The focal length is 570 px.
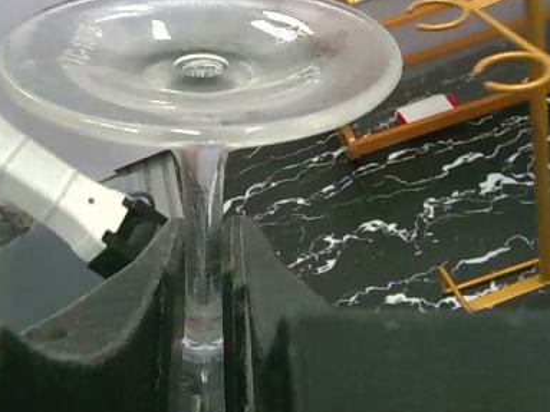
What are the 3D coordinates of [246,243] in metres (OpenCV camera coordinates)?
(-0.006, 0.008, 0.118)

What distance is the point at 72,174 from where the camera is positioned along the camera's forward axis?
0.541 m

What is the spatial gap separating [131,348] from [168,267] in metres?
0.041

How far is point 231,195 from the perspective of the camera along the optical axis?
0.779m

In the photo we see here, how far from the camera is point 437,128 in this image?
0.751 metres

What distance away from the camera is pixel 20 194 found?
0.522m

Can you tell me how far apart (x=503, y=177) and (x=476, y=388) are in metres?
0.686

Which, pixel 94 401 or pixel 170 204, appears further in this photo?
pixel 170 204

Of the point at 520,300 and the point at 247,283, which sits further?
the point at 520,300

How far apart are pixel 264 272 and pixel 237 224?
34 millimetres

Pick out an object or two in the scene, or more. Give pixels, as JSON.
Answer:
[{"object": "clear wine glass", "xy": [200, 65]}]

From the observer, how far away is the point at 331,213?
704 mm

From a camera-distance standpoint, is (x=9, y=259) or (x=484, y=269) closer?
(x=484, y=269)

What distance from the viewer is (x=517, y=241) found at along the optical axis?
1.975ft

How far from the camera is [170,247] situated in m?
0.115

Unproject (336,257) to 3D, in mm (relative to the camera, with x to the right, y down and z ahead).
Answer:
(69, 58, 652)

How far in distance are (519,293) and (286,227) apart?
284 millimetres

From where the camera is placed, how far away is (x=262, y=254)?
11.2 cm
